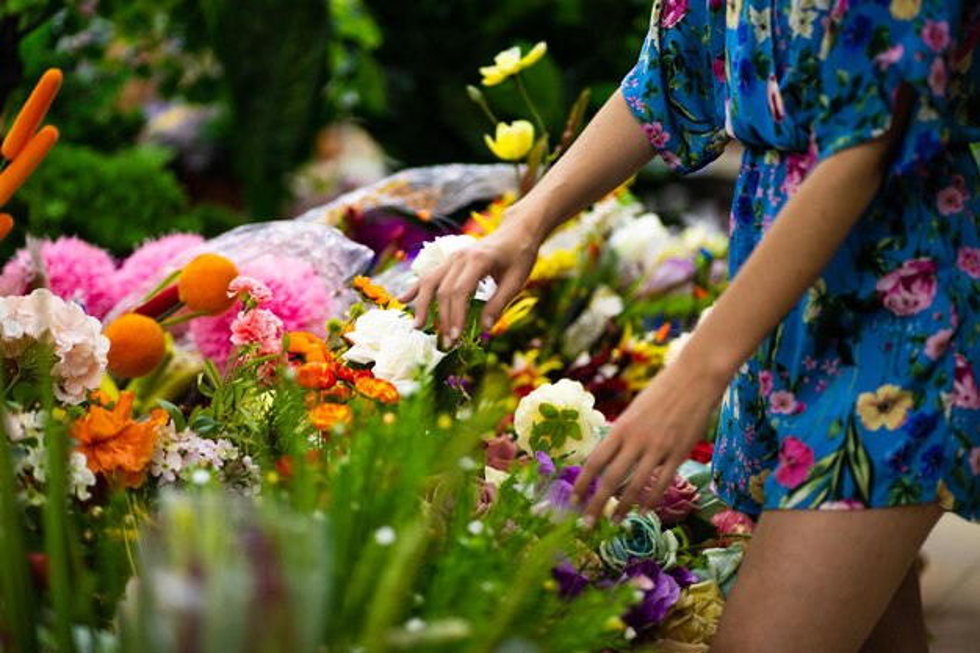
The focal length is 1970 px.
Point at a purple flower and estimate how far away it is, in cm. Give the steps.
Pixel: (652, 591)
Edge pixels: (648, 627), (652, 561)
Size in pixels = sqrt((652 - 648)**2 + (627 - 561)**2) = 66 px
Real size ~ 5.6 cm
Depth = focal length * real size / size in pixels = 1970 * 5.6 / 66 = 167.2 cm
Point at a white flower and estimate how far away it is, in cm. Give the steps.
Pixel: (567, 414)
Edge pixels: (514, 418), (605, 422)
Size in pixels = sqrt((605 - 514)**2 + (422 - 418)**2) = 91 px
Real size ~ 8.5 cm
Depth = focal length * real size / size in pixels = 1970 * 8.5 / 91 = 184.0 cm
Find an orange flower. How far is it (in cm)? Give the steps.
Pixel: (118, 439)
Edge pixels: (93, 393), (141, 484)
Size in pixels = sqrt((141 - 93)**2 + (484 - 393)**2) = 103 px
Real size ~ 8.3 cm
Depth = focal length * real size / size in pixels = 1970 * 8.3 / 103 = 158.7 cm
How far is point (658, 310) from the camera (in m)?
2.599
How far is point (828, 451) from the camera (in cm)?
149.1
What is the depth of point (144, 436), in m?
1.607
